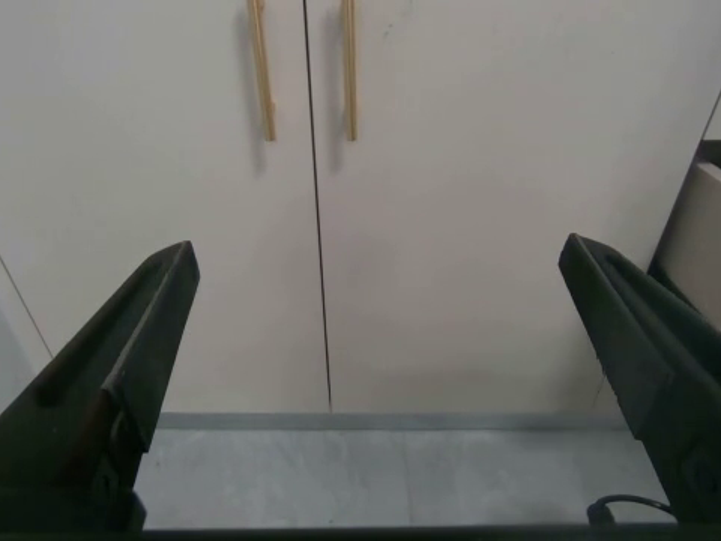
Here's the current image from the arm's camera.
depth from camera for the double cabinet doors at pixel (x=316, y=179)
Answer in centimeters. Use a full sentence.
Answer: The depth of the double cabinet doors at pixel (x=316, y=179) is 48.7 cm.
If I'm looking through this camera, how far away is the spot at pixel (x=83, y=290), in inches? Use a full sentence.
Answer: From where the picture was taken, the spot at pixel (x=83, y=290) is about 22.0 in away.
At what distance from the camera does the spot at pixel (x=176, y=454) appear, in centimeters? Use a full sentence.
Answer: From the lens, the spot at pixel (x=176, y=454) is about 73.2 cm away.
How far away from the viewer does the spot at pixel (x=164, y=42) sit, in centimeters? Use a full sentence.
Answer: Looking through the camera, the spot at pixel (x=164, y=42) is about 40.5 cm away.
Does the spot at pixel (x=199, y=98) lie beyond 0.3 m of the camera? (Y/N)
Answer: Y
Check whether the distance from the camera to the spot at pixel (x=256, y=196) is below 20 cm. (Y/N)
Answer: N
